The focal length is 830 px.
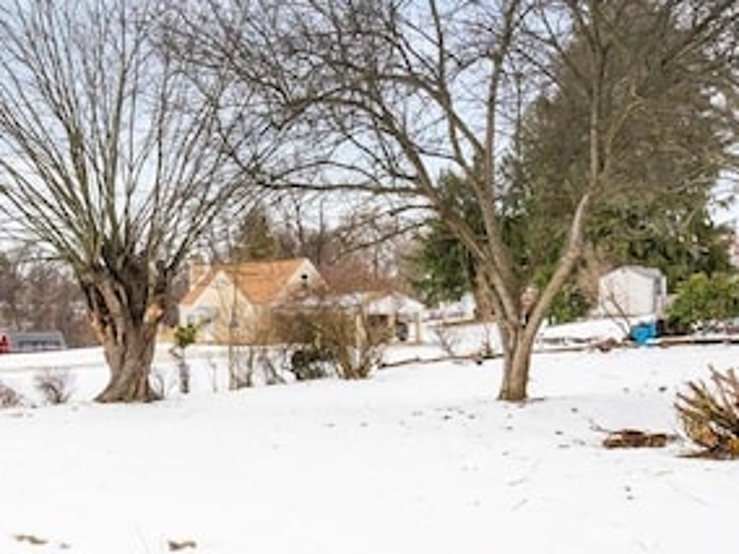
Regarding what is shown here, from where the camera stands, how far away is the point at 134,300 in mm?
11494

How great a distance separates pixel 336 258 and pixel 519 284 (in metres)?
2.33

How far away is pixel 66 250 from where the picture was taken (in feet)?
36.6

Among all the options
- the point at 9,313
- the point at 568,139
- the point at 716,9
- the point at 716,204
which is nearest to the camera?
the point at 716,9

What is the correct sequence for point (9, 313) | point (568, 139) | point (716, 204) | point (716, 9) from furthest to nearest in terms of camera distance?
point (9, 313)
point (716, 204)
point (568, 139)
point (716, 9)

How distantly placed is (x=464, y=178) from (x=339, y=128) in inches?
81.2

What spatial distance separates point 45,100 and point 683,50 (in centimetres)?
761

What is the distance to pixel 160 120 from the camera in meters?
11.2

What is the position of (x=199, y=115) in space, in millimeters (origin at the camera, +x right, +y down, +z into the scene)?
(-2286, -2113, 10915)

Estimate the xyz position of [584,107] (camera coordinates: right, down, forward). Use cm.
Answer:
(238, -192, 1033)

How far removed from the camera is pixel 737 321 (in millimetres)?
23386

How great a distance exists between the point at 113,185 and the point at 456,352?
1319 cm

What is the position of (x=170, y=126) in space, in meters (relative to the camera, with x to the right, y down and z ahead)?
(-2.74, -2.04, 11.19)

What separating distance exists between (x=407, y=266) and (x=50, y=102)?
16928 mm

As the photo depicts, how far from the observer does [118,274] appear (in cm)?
1131

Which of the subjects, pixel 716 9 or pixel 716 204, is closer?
pixel 716 9

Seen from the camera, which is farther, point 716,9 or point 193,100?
point 193,100

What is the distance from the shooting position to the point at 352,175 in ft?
33.8

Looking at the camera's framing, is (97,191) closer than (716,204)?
Yes

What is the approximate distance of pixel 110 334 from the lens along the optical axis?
1169 centimetres

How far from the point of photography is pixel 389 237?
10607mm

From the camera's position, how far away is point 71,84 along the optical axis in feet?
35.8

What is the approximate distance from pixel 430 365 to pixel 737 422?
11.4 m
